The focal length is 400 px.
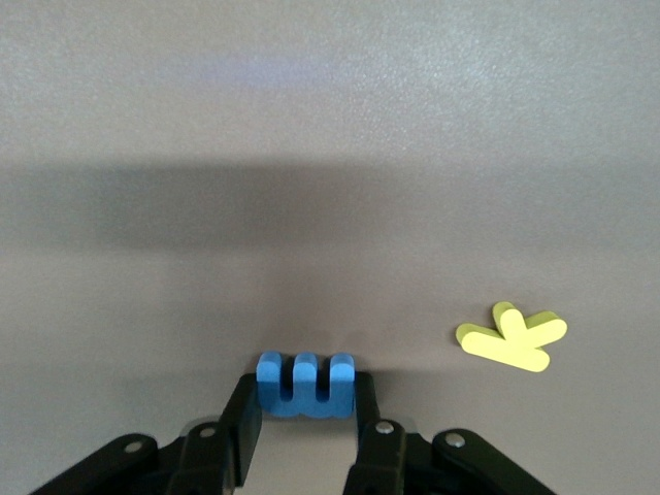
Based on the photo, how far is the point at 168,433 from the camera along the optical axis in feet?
0.53

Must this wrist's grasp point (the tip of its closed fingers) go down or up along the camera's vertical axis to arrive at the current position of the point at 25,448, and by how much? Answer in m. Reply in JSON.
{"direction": "down", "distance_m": 0.023}

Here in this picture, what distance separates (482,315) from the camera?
0.15m

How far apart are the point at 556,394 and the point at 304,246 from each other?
0.11m

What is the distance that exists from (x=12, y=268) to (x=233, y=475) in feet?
0.36

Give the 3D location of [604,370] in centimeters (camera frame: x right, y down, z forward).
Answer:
(10.4, 4.7, 15.1)

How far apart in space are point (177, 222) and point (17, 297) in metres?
0.07

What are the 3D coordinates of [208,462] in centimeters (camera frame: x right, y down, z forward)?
(-3.0, 5.3, 9.7)

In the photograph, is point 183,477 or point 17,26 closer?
point 183,477

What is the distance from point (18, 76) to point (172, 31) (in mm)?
53

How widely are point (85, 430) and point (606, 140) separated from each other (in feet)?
0.73

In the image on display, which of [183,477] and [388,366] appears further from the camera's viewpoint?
[388,366]

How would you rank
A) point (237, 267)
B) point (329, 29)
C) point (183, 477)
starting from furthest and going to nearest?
point (237, 267), point (329, 29), point (183, 477)

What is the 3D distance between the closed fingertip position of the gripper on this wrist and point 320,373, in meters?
0.02

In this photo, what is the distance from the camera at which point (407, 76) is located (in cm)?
12.5

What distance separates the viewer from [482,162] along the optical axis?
132mm

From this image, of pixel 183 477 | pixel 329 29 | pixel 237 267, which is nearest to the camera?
pixel 183 477

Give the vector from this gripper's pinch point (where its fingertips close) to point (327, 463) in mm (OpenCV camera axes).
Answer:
(9, 29, 1)

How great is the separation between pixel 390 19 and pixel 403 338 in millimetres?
108

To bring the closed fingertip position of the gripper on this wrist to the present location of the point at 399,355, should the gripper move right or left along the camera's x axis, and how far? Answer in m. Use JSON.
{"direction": "right", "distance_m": 0.036}

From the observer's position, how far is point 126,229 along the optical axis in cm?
14.0

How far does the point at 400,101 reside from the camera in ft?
0.42

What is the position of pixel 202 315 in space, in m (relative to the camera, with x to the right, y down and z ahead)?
(-0.048, 0.024, 0.148)

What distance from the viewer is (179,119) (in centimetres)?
12.9

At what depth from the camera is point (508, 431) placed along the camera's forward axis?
15.9 centimetres

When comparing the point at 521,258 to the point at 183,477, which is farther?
the point at 521,258

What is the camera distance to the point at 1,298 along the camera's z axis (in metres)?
0.15
